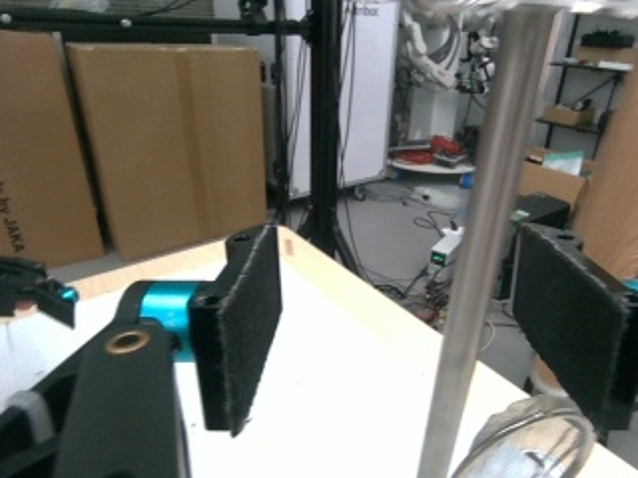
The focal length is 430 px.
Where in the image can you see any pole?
(479, 259)
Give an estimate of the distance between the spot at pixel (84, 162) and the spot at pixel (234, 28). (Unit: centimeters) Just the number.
107
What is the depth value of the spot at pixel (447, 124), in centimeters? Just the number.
331
